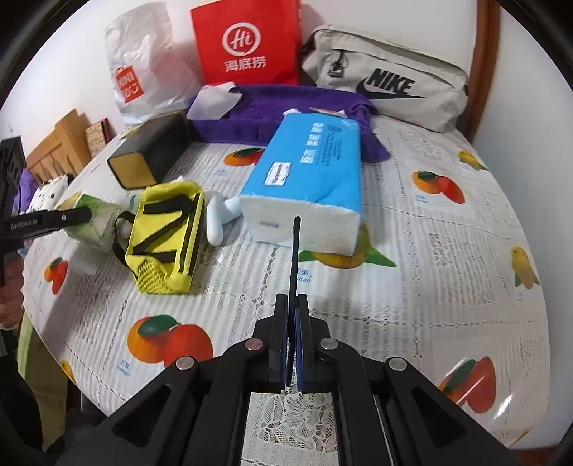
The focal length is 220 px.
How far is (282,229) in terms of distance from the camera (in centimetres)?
17.0

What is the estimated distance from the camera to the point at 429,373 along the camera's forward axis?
4.67 inches

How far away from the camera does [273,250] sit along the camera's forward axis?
18.8 centimetres

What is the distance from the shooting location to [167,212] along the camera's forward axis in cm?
17.9

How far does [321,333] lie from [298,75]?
51.7cm

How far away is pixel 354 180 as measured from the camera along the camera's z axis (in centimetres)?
15.4

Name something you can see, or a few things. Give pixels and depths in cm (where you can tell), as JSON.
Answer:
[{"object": "Nike bag", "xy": [387, 79], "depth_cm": 30.5}, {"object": "red paper bag", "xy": [247, 43]}, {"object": "yellow mesh pouch", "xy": [166, 233]}, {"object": "purple towel", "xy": [271, 111], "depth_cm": 36.4}, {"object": "blue tissue pack", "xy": [307, 182], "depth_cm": 15.2}, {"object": "fruit-print tablecloth", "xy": [447, 251], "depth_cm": 18.1}]

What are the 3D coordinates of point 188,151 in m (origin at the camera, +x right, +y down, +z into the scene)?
(-0.161, -0.144, 0.298)

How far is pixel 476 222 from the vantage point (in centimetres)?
20.3

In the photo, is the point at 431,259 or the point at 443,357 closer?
the point at 443,357

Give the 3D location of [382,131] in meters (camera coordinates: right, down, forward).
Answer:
(0.157, -0.193, 0.320)

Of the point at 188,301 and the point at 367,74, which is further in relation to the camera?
the point at 367,74

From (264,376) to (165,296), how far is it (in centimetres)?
13.8

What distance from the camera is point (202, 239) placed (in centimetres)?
19.6

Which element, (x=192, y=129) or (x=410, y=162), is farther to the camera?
(x=192, y=129)

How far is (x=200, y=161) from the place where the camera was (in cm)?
27.9

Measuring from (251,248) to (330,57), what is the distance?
1.405 ft

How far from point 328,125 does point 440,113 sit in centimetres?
32.9
